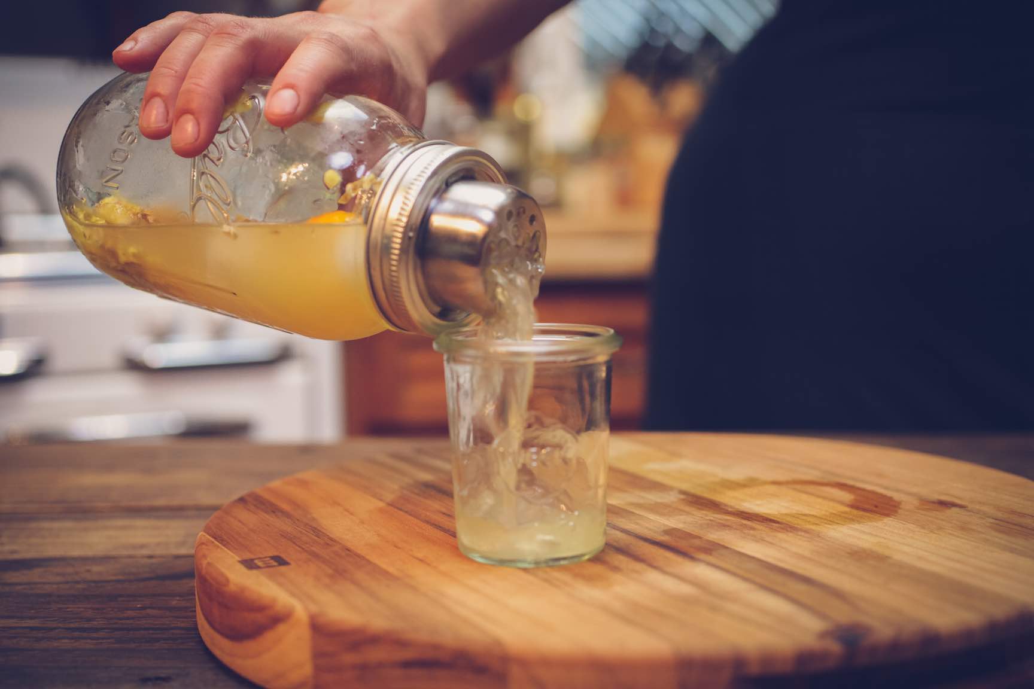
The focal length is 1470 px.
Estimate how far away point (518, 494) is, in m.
0.53
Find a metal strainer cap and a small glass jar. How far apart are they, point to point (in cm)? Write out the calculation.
Metal strainer cap: at (440, 234), depth ~ 52.5 cm
Small glass jar: at (529, 443), depth ~ 53.9 cm
Difference across the image ~ 8.2 cm
Depth difference = 53.9 - 52.5 = 1.4 cm
Total distance = sqrt(difference across the image**2 + depth difference**2) = sqrt(8.2**2 + 1.4**2) = 8.3 cm
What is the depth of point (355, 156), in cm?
55.2
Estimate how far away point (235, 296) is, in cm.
57.7
